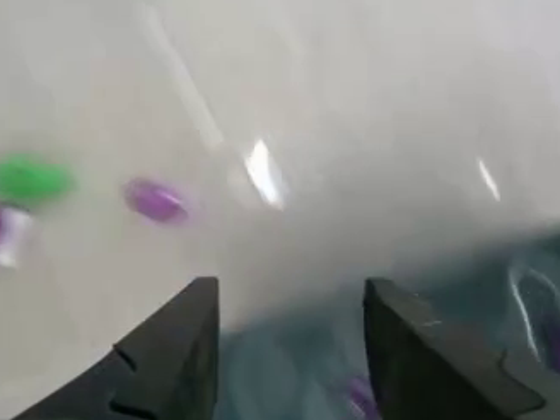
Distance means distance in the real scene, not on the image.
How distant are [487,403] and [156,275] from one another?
17.2cm

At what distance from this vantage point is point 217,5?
0.213 m

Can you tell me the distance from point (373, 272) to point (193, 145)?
84mm

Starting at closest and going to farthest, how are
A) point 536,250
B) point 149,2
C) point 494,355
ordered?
point 494,355 < point 536,250 < point 149,2

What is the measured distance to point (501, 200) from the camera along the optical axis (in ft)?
0.659

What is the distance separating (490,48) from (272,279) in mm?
114

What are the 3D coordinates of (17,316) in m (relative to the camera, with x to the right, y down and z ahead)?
(-0.112, 0.045, 0.231)

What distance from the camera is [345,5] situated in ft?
0.676

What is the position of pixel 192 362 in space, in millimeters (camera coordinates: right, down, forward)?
(-12, 21, 74)

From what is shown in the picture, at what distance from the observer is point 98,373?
0.220ft

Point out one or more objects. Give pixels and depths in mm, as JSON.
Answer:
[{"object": "grey-blue bin", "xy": [545, 321], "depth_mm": 197}]

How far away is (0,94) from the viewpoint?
0.745 ft

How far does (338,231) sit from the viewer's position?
0.688ft

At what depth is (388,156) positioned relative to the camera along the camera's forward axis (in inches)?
8.11

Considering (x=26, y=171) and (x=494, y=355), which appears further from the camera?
(x=26, y=171)

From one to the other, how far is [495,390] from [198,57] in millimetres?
178

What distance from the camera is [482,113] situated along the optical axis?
0.201 m

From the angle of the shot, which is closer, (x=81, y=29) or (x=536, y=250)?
(x=536, y=250)
